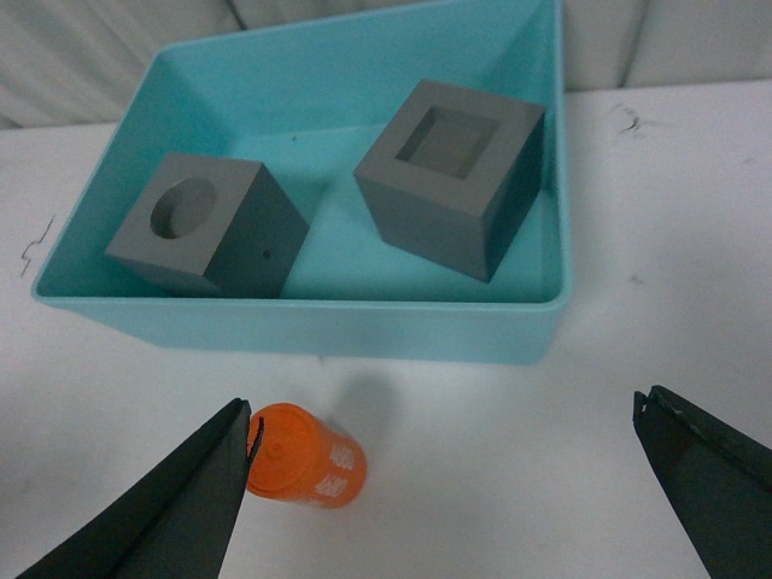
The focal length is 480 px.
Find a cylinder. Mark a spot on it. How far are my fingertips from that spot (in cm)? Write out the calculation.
Where the fingertips would meet: pixel (424, 403), depth: about 10.0 cm
Cylinder: pixel (303, 456), depth: about 22.7 cm
Forward = object depth - fingertip depth = 22.7 - 10.0 = 12.7 cm
Right of the fingertips: about -4.8 cm
Down from the fingertips: about 5.4 cm
Total distance = sqrt(forward^2 + right^2 + down^2) = sqrt(12.7^2 + (-4.8)^2 + 5.4^2) = 14.6 cm
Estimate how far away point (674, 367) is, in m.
0.284
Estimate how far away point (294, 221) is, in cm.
37.3
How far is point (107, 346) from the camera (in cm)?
40.0
